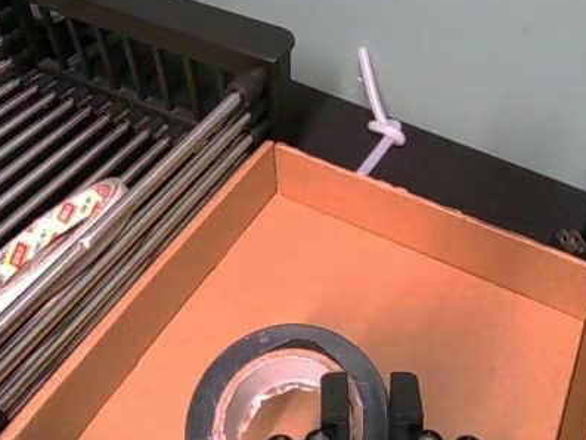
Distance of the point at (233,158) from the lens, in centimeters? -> approximately 31.4 centimeters
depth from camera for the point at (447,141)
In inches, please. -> approximately 15.3 inches
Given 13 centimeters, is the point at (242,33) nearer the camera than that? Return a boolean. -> false
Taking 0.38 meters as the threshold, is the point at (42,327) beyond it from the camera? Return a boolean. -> false
